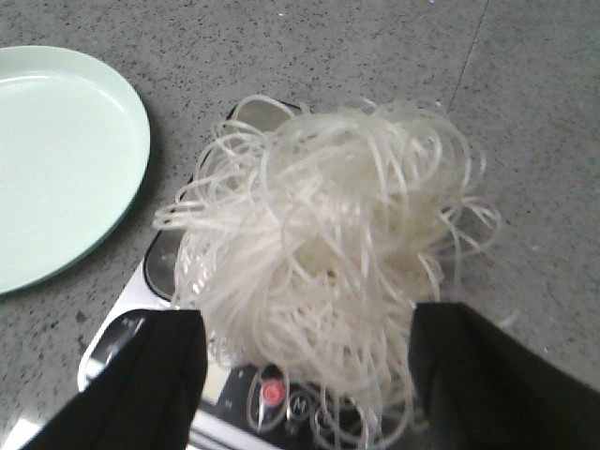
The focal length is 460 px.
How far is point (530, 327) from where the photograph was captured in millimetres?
278

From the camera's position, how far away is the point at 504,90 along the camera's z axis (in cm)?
36.5

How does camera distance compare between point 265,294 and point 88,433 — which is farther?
point 265,294

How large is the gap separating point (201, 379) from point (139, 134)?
0.770ft

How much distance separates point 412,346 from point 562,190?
0.898ft

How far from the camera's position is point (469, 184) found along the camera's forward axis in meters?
0.321

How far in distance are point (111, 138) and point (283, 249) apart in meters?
0.194

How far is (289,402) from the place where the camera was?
0.754ft

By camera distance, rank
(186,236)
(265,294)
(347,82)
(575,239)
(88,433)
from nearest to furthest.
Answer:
1. (88,433)
2. (265,294)
3. (186,236)
4. (575,239)
5. (347,82)

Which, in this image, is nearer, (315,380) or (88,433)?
(88,433)

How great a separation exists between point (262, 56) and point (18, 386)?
27.6 centimetres

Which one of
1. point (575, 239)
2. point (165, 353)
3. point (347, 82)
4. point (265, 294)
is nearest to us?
point (165, 353)

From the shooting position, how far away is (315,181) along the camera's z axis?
0.182m

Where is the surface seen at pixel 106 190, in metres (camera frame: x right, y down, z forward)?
(-0.122, -0.015, 0.296)

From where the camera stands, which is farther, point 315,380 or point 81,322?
point 81,322

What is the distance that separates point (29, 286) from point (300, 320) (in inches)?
6.43

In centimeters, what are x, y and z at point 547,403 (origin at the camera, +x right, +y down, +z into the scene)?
(3.8, 2.8, 7.0)

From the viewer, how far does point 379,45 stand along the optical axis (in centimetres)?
38.2

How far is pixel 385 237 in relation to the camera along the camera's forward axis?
18.5 centimetres

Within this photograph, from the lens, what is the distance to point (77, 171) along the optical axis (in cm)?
30.2

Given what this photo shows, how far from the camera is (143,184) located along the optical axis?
1.001 feet

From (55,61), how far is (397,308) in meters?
0.296

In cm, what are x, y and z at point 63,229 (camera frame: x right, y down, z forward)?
(-14.2, 0.9, 28.2)
